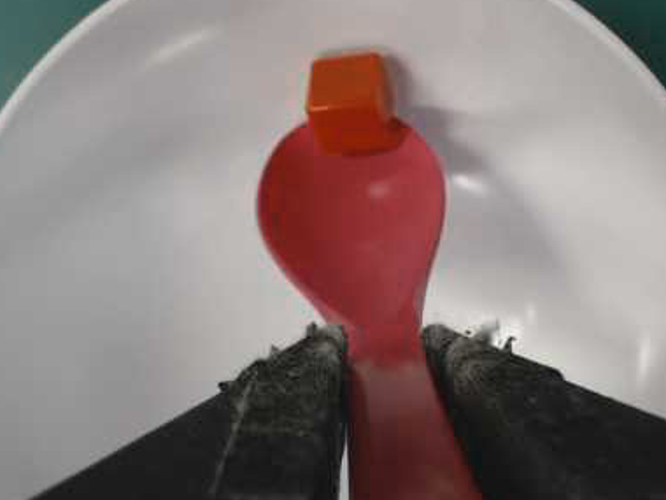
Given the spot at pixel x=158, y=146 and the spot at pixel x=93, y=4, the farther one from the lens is the spot at pixel x=93, y=4.
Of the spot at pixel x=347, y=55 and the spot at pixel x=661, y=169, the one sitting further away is the spot at pixel x=347, y=55.
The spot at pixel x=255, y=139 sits 26.9 cm from the camera.
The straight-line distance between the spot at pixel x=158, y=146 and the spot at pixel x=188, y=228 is 2.2 cm.
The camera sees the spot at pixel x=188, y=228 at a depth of 27.3 cm.
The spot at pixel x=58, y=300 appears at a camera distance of 25.5 cm.
